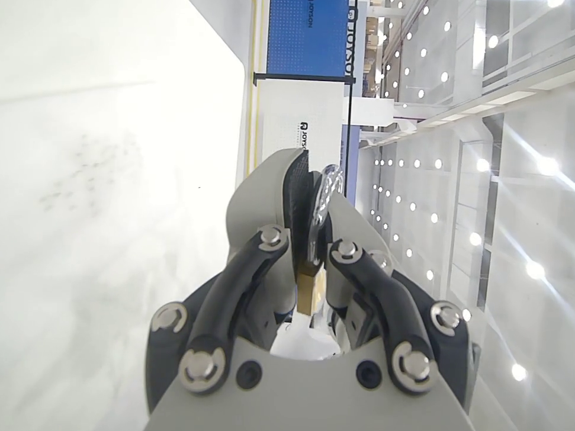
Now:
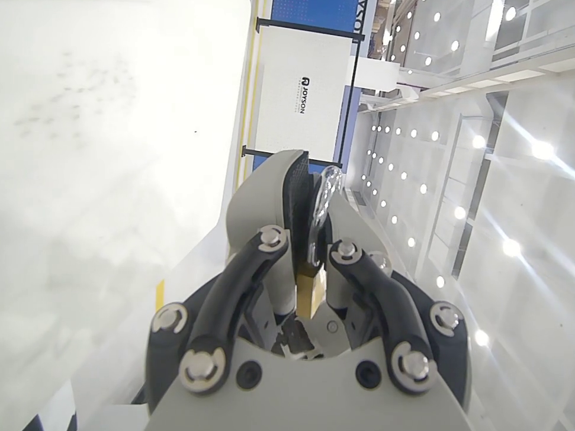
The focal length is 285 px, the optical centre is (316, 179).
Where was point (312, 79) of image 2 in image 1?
[310, 123]
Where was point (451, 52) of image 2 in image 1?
[442, 83]
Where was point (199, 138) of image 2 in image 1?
[203, 192]
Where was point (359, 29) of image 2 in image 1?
[350, 72]
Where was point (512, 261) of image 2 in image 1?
[538, 284]
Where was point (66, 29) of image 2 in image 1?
[83, 116]
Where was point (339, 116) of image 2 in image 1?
[340, 154]
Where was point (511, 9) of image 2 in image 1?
[493, 37]
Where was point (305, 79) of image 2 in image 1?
[304, 124]
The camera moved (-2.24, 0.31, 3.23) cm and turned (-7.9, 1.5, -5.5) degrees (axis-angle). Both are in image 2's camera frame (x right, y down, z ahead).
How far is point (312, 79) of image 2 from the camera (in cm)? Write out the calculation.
In image 1: (310, 123)
Lens distortion: small
Without the rotation = (310, 123) rotated by (7.9, -1.5, 5.5) degrees = (310, 80)
Disparity in x = 310 - 312 = -2 px, too small to triangulate
Estimated depth ≈ 323.4 cm
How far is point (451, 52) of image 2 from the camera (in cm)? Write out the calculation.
In image 1: (442, 83)
Lens distortion: small
Without the rotation = (442, 83) rotated by (7.9, -1.5, 5.5) degrees = (451, 51)
Disparity in y = 51 - 52 = -1 px, too small to triangulate
Estimated depth ≈ 829.6 cm
